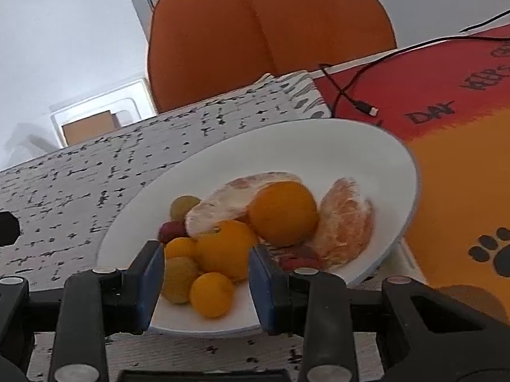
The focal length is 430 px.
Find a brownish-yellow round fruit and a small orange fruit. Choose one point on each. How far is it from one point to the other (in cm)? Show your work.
Brownish-yellow round fruit: at (283, 217), depth ≈ 24.0 cm
Small orange fruit: at (184, 245), depth ≈ 26.6 cm
Offset in the image plane ≈ 6.2 cm
Depth offset = 26.6 − 24.0 = 2.6 cm
Total distance = √(offset in the image plane² + depth offset²) = √(6.2² + 2.6²) = 6.7 cm
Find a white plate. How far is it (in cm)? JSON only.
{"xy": [321, 152], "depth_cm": 30.7}
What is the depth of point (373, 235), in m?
0.22
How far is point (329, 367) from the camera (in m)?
0.06
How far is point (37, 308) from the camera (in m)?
0.09
